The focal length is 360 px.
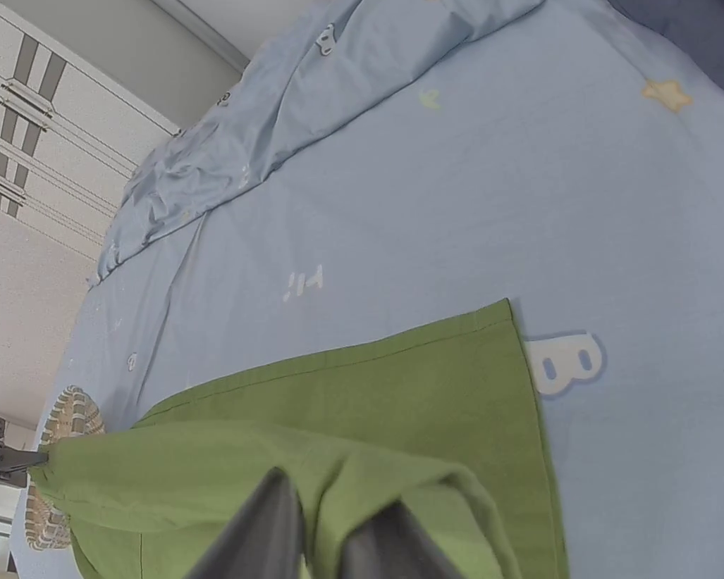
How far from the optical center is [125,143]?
1162mm

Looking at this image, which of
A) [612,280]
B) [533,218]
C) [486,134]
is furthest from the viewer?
[486,134]

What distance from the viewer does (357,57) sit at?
1.325ft

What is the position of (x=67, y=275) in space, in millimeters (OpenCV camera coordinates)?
(-2083, -84, 2089)

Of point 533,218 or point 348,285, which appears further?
point 348,285

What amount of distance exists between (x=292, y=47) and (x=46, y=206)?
1.91 meters

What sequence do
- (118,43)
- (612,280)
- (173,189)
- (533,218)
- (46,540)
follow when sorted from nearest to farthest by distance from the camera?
(612,280) → (533,218) → (46,540) → (173,189) → (118,43)

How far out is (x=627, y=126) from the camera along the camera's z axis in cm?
20.7

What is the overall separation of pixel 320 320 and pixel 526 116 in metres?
0.24

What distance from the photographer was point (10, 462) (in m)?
0.29

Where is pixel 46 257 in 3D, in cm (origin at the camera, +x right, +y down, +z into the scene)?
(-212.3, -20.5, 191.2)

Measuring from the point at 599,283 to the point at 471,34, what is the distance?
31.0 centimetres

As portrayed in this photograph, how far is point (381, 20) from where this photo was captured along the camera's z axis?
0.39 m

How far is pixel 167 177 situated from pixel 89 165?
99.4cm

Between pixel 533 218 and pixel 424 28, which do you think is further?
pixel 424 28

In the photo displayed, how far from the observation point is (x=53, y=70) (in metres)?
0.84

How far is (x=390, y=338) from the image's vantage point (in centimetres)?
25.7

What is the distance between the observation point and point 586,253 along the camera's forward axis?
0.651 ft

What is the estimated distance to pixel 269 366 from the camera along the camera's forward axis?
31.5 cm

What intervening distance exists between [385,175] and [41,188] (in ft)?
6.51

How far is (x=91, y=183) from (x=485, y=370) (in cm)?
183.3

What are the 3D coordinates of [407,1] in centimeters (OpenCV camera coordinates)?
(6.3, -33.8, 36.2)
